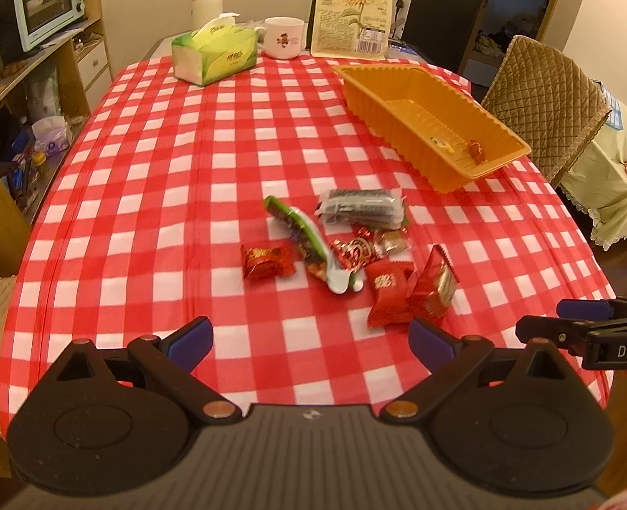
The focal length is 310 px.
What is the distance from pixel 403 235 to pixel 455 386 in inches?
10.38

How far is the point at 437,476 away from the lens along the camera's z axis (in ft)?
0.13

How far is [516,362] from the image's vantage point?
0.235 ft

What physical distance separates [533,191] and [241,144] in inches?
18.63

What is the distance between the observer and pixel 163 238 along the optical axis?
0.28 meters

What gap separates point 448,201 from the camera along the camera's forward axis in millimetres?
367

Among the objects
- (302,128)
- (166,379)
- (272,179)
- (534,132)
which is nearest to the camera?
(166,379)

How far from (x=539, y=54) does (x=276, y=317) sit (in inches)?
44.13

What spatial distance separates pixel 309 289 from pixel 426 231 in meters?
0.15

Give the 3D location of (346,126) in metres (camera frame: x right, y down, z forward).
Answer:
(0.048, -0.188, 0.426)

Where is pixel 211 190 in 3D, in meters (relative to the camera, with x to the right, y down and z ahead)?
(-0.112, -0.071, 0.327)

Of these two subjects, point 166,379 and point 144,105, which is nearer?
point 166,379

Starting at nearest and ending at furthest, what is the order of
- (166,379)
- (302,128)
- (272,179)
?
(166,379) < (272,179) < (302,128)

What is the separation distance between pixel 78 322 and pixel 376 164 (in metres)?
0.38

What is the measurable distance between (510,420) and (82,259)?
347 millimetres

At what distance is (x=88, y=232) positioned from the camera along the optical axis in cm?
27.4

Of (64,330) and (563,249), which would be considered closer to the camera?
(64,330)

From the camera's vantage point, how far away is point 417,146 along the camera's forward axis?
1.171ft

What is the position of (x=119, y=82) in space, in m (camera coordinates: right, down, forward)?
(-0.397, -0.349, 0.473)

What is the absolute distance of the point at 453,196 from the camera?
375mm

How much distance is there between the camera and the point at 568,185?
146.0 centimetres

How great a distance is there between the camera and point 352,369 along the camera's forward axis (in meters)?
0.24

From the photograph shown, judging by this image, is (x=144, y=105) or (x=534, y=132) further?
(x=534, y=132)
